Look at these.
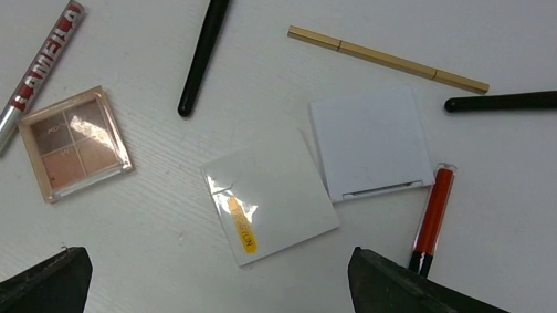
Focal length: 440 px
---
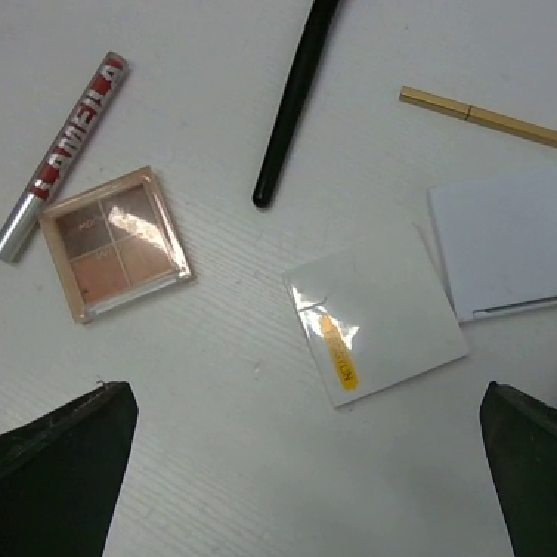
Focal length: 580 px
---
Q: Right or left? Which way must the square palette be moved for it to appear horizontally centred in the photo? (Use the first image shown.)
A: right
